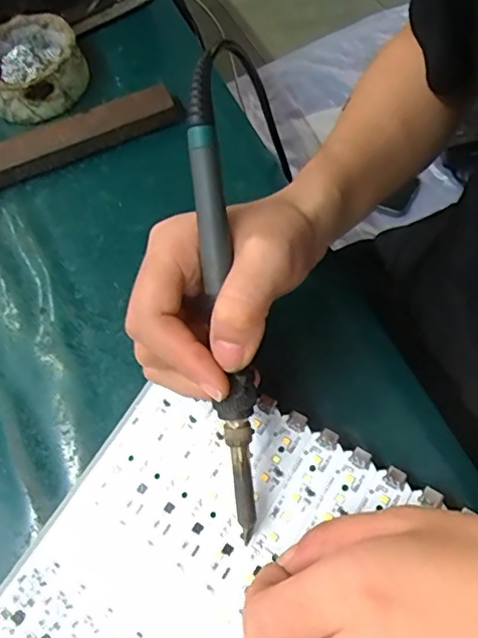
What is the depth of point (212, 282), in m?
0.230
